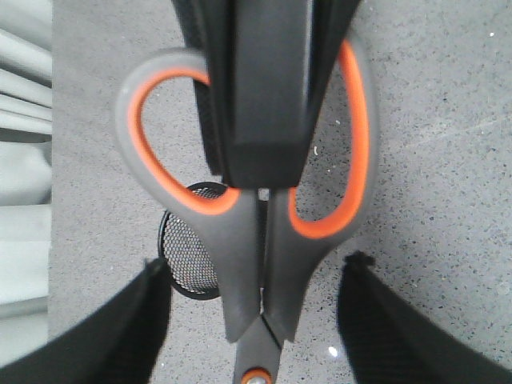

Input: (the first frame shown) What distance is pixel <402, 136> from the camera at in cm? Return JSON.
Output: {"estimate_cm": 33.3}
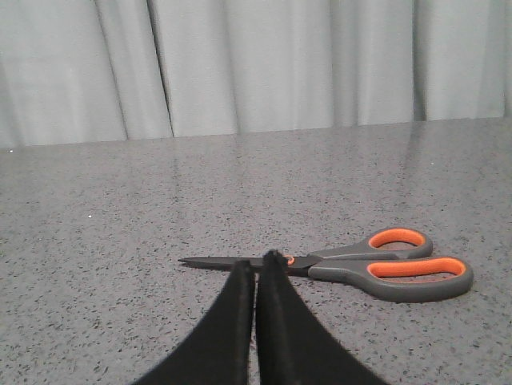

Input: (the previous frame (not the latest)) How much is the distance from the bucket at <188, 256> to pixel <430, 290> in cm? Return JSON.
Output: {"estimate_cm": 19.3}
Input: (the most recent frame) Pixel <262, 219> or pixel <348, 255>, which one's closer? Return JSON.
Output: {"estimate": "pixel <348, 255>"}
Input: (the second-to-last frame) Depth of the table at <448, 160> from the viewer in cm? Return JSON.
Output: {"estimate_cm": 31.1}
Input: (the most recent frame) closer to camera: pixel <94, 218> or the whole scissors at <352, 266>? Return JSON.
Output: {"estimate": "whole scissors at <352, 266>"}
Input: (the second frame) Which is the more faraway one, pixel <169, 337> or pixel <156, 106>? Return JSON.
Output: {"estimate": "pixel <156, 106>"}
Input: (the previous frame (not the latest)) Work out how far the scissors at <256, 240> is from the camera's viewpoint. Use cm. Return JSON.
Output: {"estimate_cm": 12.4}
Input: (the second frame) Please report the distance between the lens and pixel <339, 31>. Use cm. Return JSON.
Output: {"estimate_cm": 62.1}
